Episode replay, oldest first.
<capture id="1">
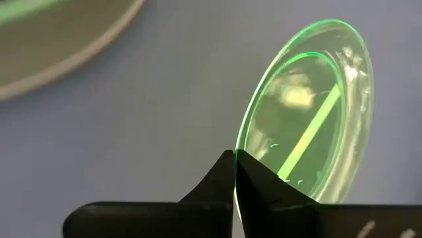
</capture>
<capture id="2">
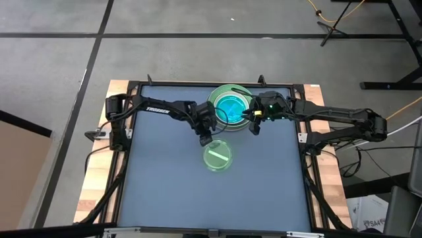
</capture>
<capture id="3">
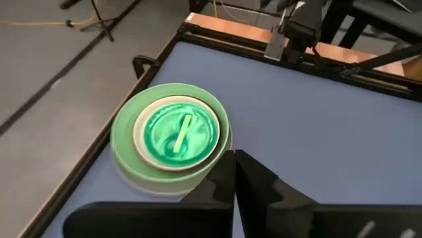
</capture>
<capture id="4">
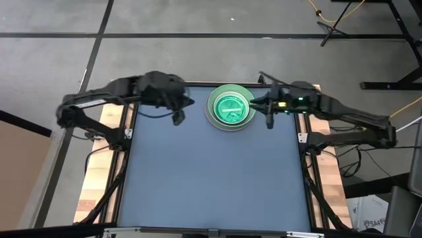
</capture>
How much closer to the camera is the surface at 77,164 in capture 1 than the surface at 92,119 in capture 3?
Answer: 1517 mm
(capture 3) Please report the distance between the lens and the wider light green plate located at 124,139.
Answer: 447 mm
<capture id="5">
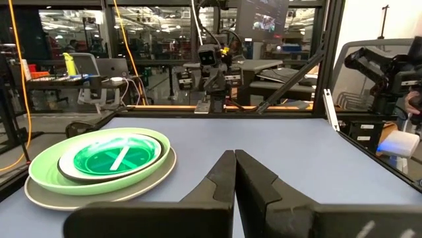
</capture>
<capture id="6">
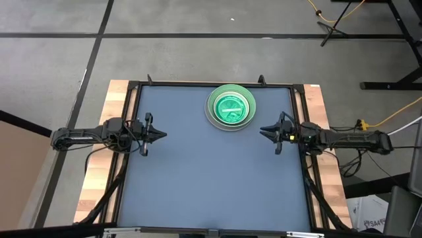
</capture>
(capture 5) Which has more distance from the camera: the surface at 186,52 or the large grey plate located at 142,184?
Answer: the surface at 186,52
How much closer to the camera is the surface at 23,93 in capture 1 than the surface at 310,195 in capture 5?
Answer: 264 mm
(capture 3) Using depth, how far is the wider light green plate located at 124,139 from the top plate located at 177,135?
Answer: 110 mm
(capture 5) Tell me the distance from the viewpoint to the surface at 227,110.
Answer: 814 mm
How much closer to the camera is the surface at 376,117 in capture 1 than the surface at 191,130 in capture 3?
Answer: 222 mm
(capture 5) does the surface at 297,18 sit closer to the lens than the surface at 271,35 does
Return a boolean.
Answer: false
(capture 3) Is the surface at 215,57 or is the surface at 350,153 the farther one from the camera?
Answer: the surface at 215,57
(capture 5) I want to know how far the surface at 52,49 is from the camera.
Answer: 3436 mm
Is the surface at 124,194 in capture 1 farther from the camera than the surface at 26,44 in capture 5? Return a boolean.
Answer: false
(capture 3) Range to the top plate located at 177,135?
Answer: 471 mm
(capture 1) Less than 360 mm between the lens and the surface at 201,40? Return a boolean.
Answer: true
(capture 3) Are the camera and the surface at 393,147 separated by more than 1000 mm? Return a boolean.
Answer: false
